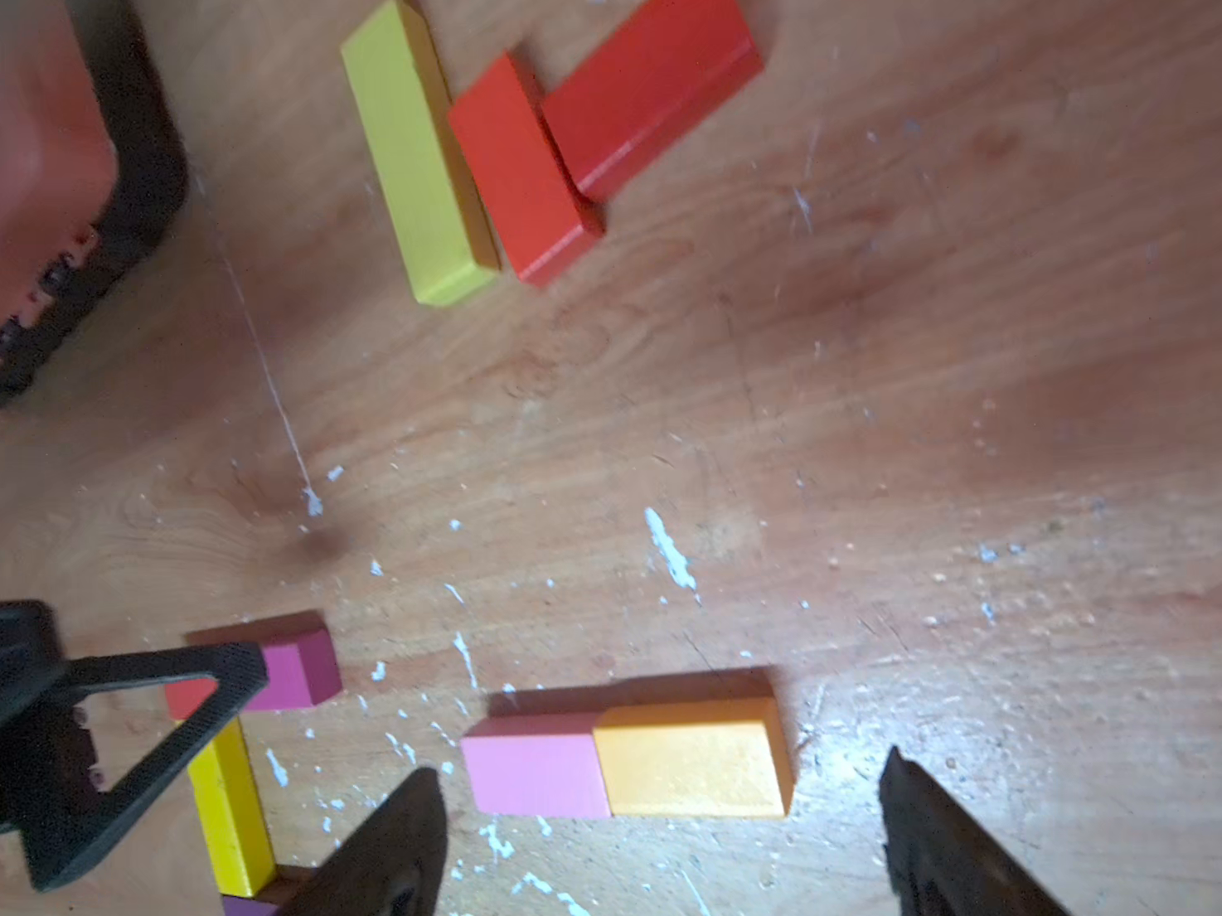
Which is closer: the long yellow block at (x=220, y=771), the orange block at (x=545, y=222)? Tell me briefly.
The orange block.
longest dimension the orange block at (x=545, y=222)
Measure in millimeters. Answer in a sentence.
I'd say 65 millimeters.
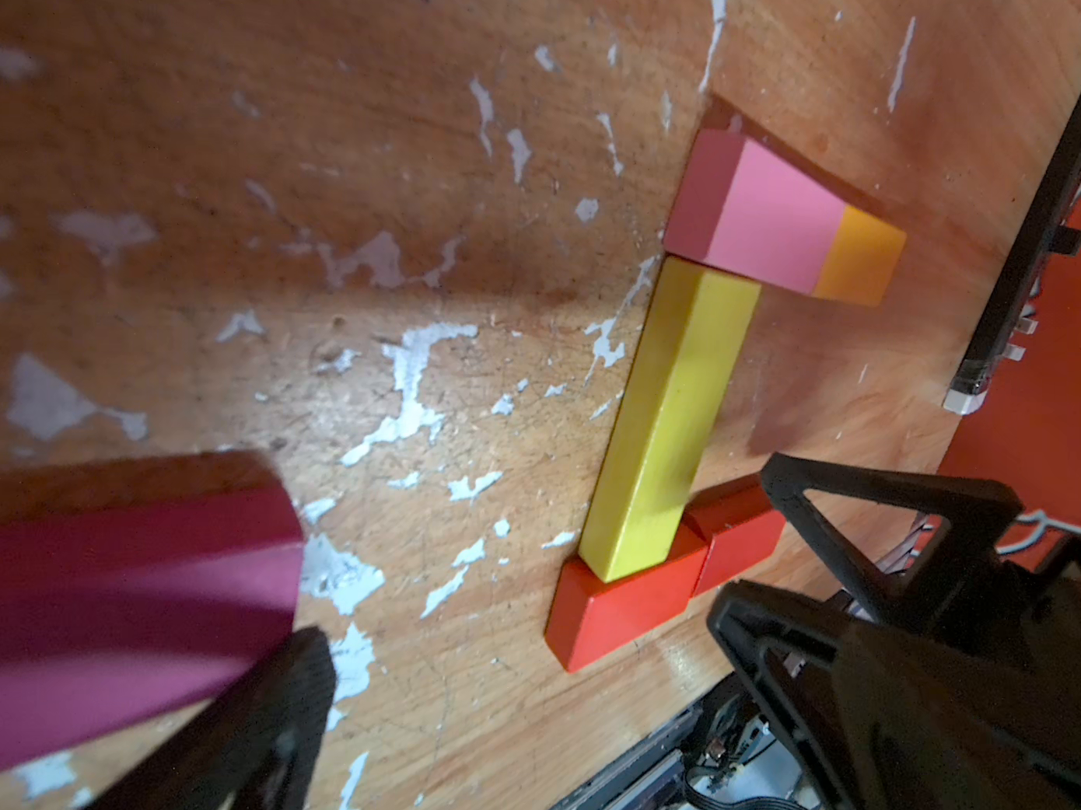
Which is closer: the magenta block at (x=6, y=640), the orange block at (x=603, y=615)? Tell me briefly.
The magenta block.
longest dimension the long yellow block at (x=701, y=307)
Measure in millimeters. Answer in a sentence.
I'd say 88 millimeters.
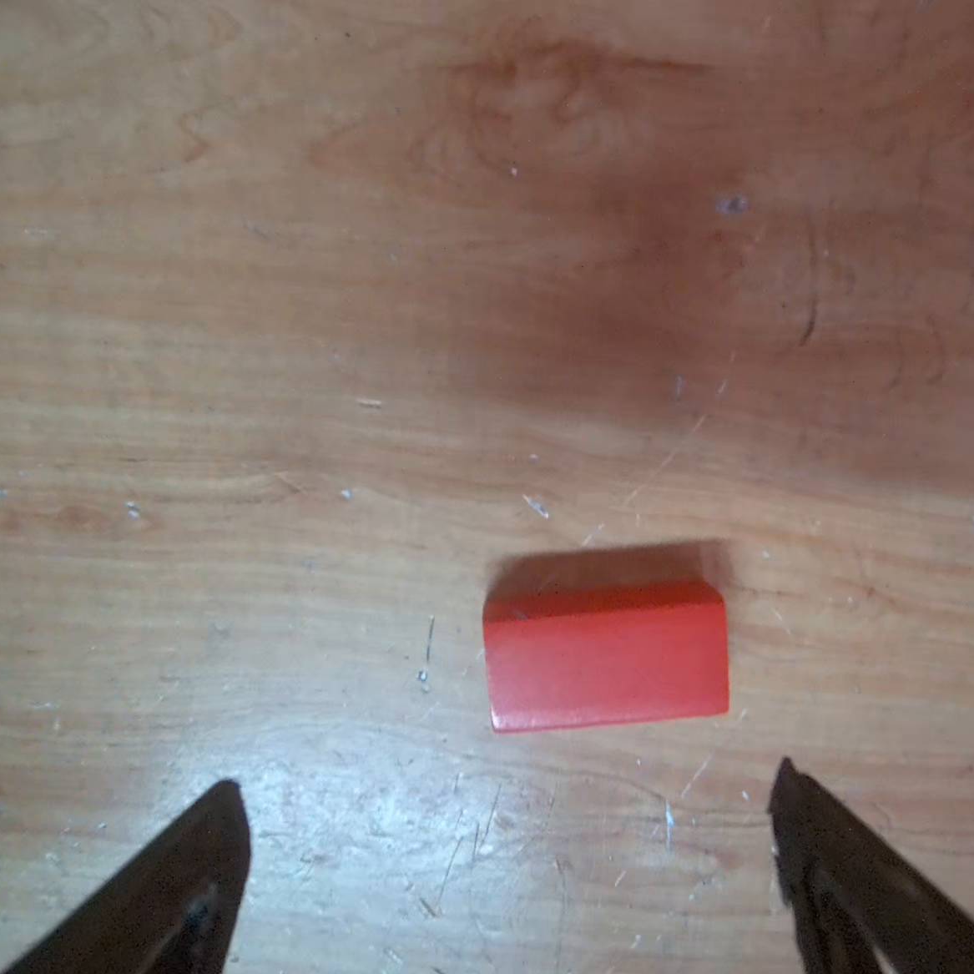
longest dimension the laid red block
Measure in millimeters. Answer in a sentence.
I'd say 61 millimeters.
